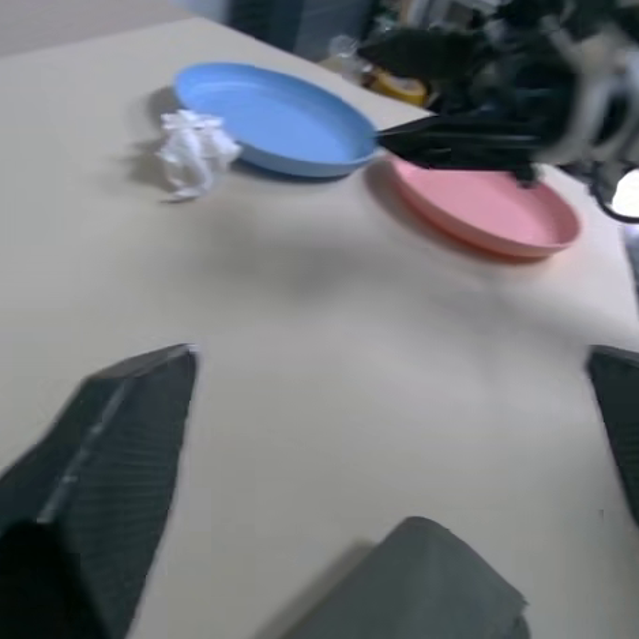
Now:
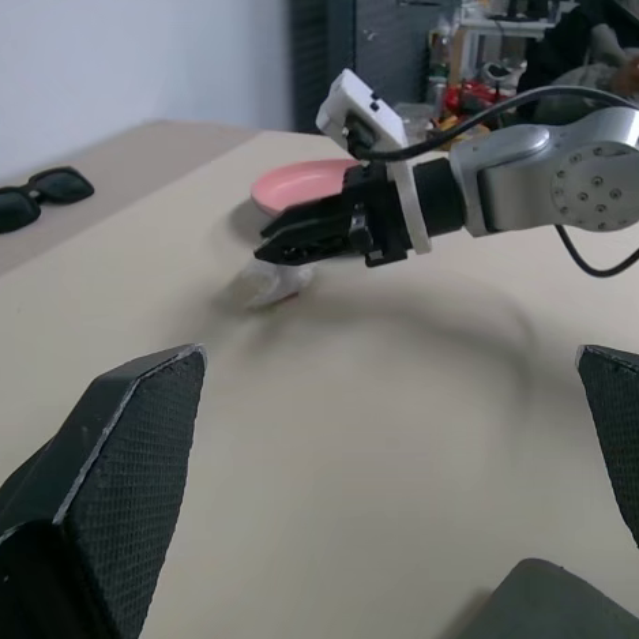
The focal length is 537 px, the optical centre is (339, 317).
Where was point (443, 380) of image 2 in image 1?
[353, 327]
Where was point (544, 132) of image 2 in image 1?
moved
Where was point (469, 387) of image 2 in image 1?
[377, 339]
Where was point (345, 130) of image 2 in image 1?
moved
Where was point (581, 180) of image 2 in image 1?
moved
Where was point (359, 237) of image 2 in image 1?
moved
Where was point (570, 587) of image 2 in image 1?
[452, 549]
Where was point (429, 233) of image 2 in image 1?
moved
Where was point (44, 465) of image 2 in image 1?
on the gripper
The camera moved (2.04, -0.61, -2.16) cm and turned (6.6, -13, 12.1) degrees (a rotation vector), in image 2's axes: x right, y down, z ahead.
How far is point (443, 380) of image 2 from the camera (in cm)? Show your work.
In image 1: (353, 327)
Lens distortion: small
With the camera's turn undone = (353, 327) rotated by (-6.6, 13, -12.1) degrees = (486, 374)
Parallax in x = 486 − 443 = 43 px
Pixels from centre = 486 − 339 = 147 px
Depth = (focal length × move right − pixels from centre × move ahead) / parallax = (537 × 2.04 − 147 × (-2.16)) / 43 = (1095.48 − (-317.52)) / 43 = 1413 / 43 = 32.9 cm
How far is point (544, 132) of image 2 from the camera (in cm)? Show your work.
In image 1: it moved, so can't triangulate
Depth by eye ≈ 31.0 cm
